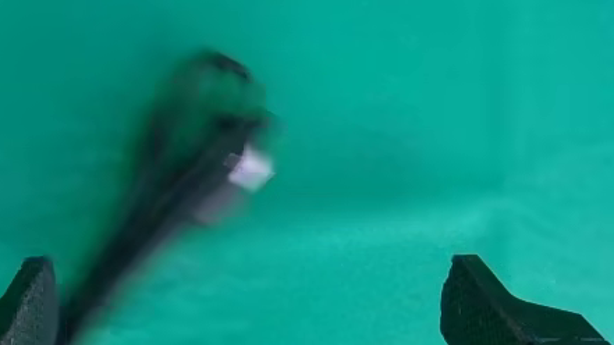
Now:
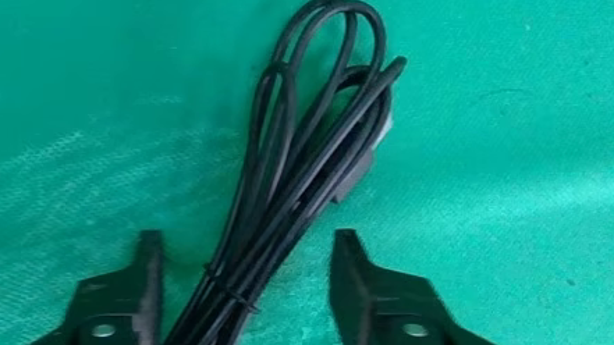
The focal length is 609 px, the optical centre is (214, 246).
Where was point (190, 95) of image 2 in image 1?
[84, 122]
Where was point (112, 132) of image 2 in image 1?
[14, 150]
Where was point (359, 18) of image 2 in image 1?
[236, 66]
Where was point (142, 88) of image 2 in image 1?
[42, 114]
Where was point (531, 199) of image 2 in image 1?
[385, 228]
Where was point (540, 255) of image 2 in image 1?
[392, 276]
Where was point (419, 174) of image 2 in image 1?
[285, 201]
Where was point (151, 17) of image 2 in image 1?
[52, 55]
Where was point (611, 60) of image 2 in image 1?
[461, 113]
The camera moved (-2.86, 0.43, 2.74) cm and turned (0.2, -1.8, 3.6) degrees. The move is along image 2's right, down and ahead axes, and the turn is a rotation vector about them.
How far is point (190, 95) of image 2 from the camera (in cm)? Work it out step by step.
In image 1: (84, 122)
Lens distortion: small
Corrected for the turn = (84, 122) rotated by (-0.2, 1.8, -3.6) degrees = (97, 133)
Shift in x = 97 − 190 = -93 px
Pixels from centre = 97 − 214 = -117 px
Depth = (focal length × move right − pixels from centre × move ahead) / shift = (609 × (-2.86) − (-117) × 2.74) / (-93) = (-1741.74 − (-320.58)) / (-93) = -1421.16 / (-93) = 15.3 cm
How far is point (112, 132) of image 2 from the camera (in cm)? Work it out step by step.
In image 1: (14, 150)
Lens distortion: small
Corrected for the turn = (14, 150) rotated by (-0.2, 1.8, -3.6) degrees = (30, 165)
Shift in x = 30 − 112 = -82 px
Pixels from centre = 30 − 214 = -184 px
Depth = (focal length × move right − pixels from centre × move ahead) / shift = (609 × (-2.86) − (-184) × 2.74) / (-82) = (-1741.74 − (-504.16)) / (-82) = -1237.58 / (-82) = 15.1 cm
